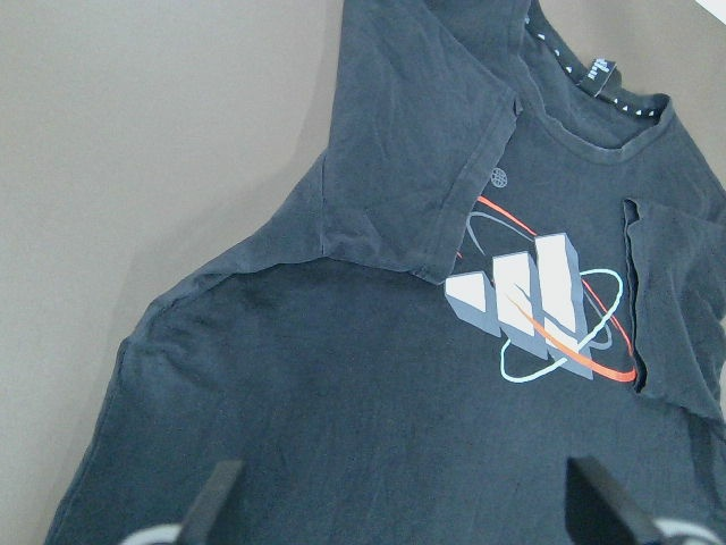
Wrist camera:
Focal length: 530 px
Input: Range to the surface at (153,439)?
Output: approximately 29.5 centimetres
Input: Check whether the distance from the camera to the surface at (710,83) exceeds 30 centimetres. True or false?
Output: true
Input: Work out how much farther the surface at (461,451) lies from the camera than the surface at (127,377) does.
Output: approximately 9.0 centimetres
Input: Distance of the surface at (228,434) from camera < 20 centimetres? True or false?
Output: false
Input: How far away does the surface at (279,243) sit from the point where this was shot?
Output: approximately 33.9 centimetres
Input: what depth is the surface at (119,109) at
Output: approximately 33.4 centimetres
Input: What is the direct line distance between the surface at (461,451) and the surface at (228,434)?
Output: approximately 16.9 centimetres
